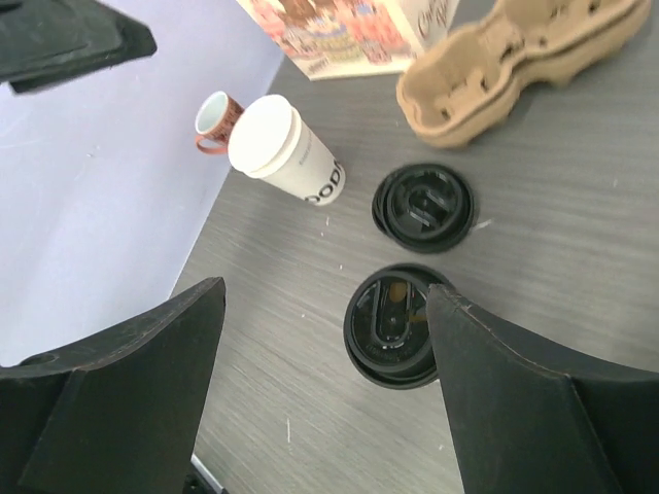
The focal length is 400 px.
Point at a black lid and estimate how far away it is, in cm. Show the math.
Pixel: (424, 208)
Endpoints: (399, 243), (450, 170)
Span in the image = sqrt((450 - 399)^2 + (243 - 170)^2) = 89 px
Actual span ≈ 8.5 cm
Depth = focal length * actual span / span in the image = 400 * 8.5 / 89 = 38.2 cm
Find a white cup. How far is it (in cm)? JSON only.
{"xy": [275, 149], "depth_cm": 40.2}
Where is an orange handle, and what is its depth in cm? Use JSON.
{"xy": [220, 149], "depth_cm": 62.8}
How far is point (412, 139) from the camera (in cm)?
46.7
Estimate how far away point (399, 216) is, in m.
0.389
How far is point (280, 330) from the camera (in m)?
0.488
